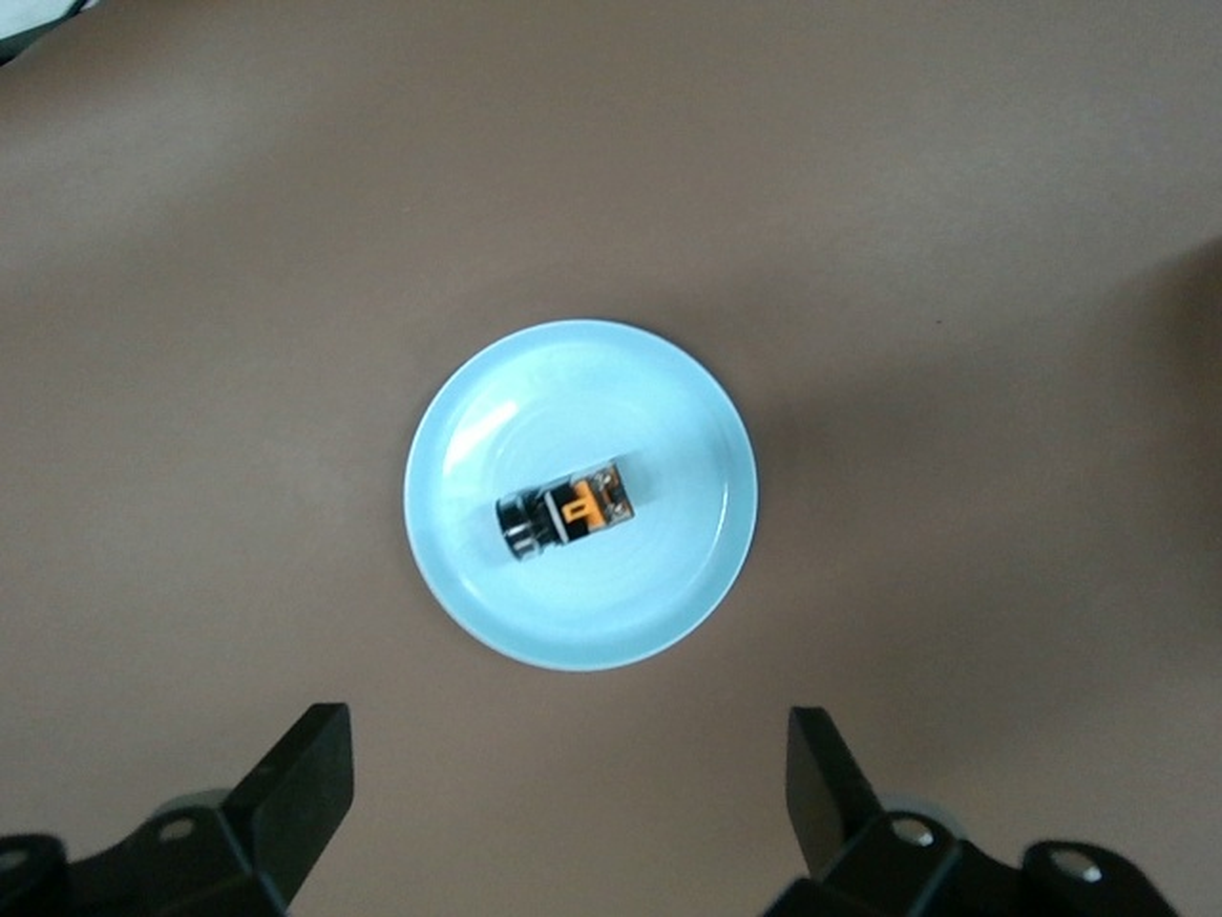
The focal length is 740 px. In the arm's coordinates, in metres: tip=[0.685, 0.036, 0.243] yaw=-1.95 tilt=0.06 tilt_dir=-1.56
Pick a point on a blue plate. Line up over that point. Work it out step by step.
Blue plate: at (562, 400)
Spot straight below the gripper: (574, 552)
Error right in the image ≈ -0.005 m
Error up in the image ≈ 0.082 m
Image right, in the arm's axes = (cos(yaw), sin(yaw)) = (cos(-1.95), sin(-1.95)) = (-0.370, -0.929)
Image up, in the arm's axes = (-sin(yaw), cos(yaw)) = (0.929, -0.370)
Move = error right × image right + error up × image up = -0.005 × (-0.370, -0.929) + 0.082 × (0.929, -0.370) = (0.078, -0.026) m
Target = tip + move = (0.685, 0.036) + (0.078, -0.026) = (0.763, 0.010) m
Length of the move = √(0.078² + (-0.026)²) = 0.082 m
Lined up before moving (within 0.02 m)? 0.082 ≥ 0.02, so no
